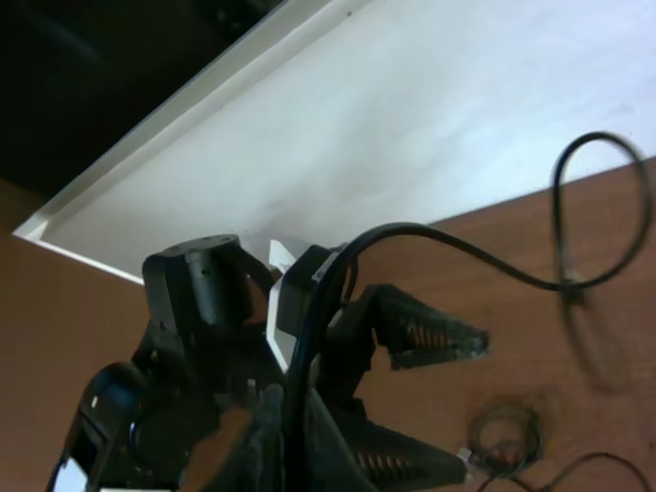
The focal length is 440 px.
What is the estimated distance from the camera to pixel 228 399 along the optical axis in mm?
303

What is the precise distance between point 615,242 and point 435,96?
27.3cm

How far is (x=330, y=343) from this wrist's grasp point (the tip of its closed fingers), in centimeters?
19.1

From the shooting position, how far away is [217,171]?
0.637 m

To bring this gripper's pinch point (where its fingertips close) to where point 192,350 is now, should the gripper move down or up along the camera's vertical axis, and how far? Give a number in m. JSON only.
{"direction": "down", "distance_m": 0.035}

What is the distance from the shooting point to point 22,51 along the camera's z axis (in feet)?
2.641

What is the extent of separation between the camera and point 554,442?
490 millimetres

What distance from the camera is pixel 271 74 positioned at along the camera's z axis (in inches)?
18.76

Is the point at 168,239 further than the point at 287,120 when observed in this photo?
Yes

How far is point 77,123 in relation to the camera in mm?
890

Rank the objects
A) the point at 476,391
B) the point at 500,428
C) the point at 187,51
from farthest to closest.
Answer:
the point at 187,51 > the point at 476,391 > the point at 500,428

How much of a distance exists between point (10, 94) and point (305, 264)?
886 millimetres

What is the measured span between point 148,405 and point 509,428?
1.395 feet

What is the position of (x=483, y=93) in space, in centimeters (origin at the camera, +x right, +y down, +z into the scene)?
(16.5, -16.3, 48.6)

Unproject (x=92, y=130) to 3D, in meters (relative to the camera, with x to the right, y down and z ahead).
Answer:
(-0.503, -0.247, 0.908)

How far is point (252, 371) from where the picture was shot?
11.65 inches

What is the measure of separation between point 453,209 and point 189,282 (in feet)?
1.602

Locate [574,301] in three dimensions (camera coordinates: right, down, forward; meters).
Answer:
(0.287, 0.065, 0.537)

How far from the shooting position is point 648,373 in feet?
1.531

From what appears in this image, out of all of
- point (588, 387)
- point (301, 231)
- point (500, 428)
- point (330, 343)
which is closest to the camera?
point (330, 343)

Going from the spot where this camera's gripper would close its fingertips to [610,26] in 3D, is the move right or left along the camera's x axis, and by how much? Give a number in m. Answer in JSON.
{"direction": "right", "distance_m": 0.257}

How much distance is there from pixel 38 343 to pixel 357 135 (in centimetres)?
75.5

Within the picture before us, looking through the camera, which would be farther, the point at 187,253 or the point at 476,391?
the point at 476,391

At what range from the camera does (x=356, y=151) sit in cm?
57.9

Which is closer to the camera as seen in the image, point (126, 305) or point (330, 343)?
point (330, 343)

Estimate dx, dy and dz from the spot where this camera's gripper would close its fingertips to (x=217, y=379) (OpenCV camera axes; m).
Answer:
(-0.068, 0.057, 0.205)

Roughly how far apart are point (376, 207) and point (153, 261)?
451 millimetres
